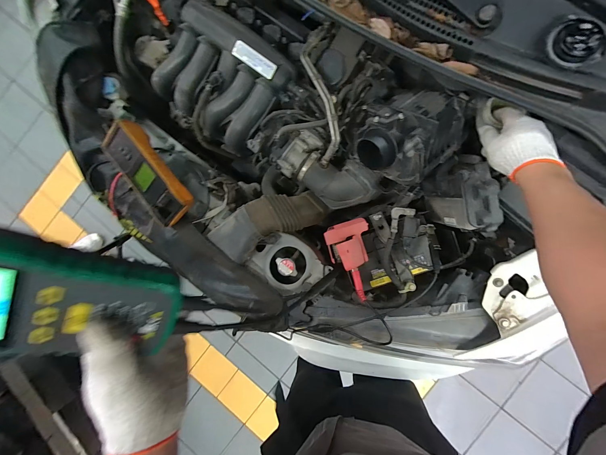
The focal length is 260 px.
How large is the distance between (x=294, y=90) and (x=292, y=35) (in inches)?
7.48

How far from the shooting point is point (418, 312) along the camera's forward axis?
51.5cm

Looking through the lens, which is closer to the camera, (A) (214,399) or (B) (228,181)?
(B) (228,181)

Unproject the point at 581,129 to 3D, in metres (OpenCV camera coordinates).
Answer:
(0.444, -0.156, 0.406)

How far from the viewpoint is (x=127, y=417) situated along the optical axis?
0.207 metres

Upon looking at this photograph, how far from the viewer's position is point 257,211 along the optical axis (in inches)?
22.99

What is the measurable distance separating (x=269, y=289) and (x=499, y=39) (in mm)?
635

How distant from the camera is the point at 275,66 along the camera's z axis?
0.518 meters

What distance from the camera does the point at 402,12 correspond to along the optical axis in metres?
0.396

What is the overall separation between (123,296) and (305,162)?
45.1 centimetres

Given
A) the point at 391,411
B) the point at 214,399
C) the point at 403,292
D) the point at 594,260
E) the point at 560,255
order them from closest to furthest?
the point at 594,260 → the point at 560,255 → the point at 403,292 → the point at 391,411 → the point at 214,399

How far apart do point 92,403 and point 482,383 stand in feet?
5.416

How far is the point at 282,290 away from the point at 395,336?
272mm

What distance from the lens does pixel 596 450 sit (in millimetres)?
181

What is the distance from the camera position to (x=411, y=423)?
564 millimetres

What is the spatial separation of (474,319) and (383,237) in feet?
0.757

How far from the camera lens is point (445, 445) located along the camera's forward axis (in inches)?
20.02

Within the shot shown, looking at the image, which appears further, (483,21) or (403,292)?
(403,292)

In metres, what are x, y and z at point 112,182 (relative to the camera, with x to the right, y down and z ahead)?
(-0.504, -0.118, 0.676)

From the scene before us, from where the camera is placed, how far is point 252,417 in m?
1.433

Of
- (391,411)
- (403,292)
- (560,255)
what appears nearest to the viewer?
(560,255)

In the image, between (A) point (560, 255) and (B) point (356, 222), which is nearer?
(A) point (560, 255)

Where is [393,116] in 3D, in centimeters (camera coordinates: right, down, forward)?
(15.5, -18.9, 43.7)
